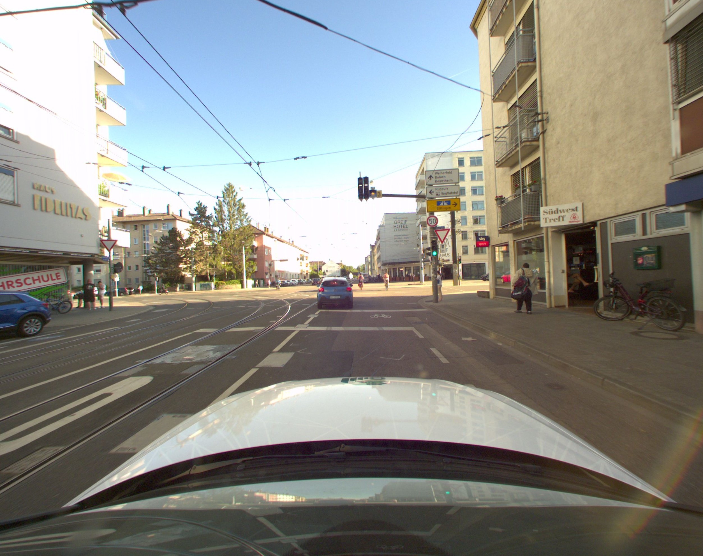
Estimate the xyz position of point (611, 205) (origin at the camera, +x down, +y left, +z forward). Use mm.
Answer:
(-1832, -6641, 6689)

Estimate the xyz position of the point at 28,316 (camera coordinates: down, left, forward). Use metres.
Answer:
(1.23, 10.59, 9.29)

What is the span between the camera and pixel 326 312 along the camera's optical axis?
11.7 m

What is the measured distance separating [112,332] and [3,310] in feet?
10.0

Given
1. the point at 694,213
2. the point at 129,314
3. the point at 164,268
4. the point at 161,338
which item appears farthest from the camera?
the point at 164,268

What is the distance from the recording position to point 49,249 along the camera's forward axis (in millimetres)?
13529

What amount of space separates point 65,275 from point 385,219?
183 ft

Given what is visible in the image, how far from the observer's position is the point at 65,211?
14.3 m

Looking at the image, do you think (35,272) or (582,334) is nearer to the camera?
(582,334)

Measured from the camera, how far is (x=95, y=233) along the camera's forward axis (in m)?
15.8

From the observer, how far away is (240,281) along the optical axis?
52680 mm

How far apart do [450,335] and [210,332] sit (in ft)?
21.9

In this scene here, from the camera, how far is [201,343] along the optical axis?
6.71 metres

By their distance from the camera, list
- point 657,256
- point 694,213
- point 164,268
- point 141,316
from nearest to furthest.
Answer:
point 694,213 → point 657,256 → point 141,316 → point 164,268

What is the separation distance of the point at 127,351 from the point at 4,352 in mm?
3396

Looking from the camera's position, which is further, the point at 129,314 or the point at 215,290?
the point at 215,290

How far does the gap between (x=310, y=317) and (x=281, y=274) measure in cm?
6746

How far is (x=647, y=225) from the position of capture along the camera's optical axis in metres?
5.92

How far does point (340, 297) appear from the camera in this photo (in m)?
12.4

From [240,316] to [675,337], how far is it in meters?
12.2

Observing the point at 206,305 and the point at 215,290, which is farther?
the point at 215,290

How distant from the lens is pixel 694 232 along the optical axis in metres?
5.03

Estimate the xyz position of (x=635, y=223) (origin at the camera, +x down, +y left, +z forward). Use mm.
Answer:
(-1270, -6710, 6188)
